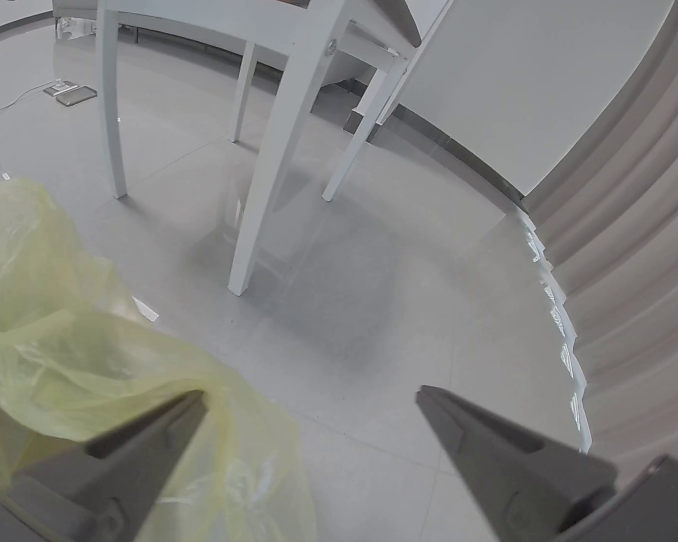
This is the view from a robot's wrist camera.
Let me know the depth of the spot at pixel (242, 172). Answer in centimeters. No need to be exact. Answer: around 60 centimeters
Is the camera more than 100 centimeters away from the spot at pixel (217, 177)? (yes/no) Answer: no
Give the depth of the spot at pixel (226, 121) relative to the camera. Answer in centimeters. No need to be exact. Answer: around 71 centimeters
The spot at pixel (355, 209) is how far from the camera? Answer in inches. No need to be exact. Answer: around 28 inches
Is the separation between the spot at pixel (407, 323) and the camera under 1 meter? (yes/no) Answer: yes
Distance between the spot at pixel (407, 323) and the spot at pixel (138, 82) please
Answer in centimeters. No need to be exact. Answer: around 127 centimeters
